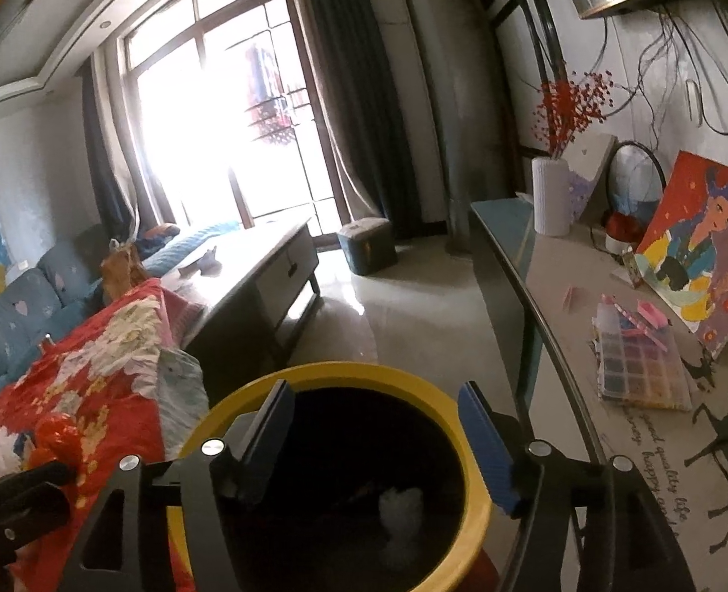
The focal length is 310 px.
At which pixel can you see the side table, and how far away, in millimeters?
(553,281), 500 millimeters

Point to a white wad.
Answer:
[401,520]

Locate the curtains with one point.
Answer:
(358,106)

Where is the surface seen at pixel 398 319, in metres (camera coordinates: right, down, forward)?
(0.145, 0.096, 1.284)

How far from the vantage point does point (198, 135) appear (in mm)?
1986

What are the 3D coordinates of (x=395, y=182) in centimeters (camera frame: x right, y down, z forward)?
(18.0, -67.4, 173.8)

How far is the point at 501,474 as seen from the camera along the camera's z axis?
0.07 m

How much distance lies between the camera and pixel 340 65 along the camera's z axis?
1.35 metres

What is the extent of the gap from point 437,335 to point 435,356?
120mm

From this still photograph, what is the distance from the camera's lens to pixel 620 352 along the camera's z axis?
0.29 m

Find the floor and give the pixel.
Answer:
[403, 311]

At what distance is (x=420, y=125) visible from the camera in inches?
62.49

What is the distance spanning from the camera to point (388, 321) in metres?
1.29

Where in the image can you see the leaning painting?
(703,250)

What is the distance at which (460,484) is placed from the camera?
0.21 meters

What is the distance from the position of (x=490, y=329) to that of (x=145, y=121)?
303.7 cm

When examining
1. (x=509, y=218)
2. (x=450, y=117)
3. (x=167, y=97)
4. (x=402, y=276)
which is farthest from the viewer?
(x=167, y=97)

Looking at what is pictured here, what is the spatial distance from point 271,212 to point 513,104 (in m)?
1.89

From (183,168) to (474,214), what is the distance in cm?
240.4

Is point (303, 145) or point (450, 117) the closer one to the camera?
point (450, 117)

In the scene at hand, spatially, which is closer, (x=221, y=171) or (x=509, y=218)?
(x=509, y=218)

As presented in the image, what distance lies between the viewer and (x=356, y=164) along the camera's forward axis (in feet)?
5.44
